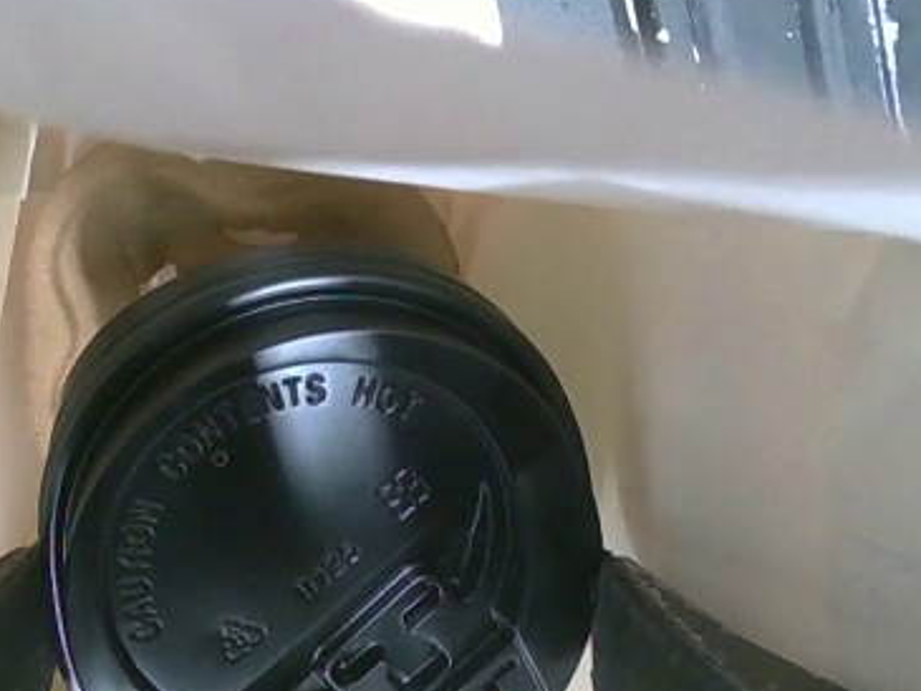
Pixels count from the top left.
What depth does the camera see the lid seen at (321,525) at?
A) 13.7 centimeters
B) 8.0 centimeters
A
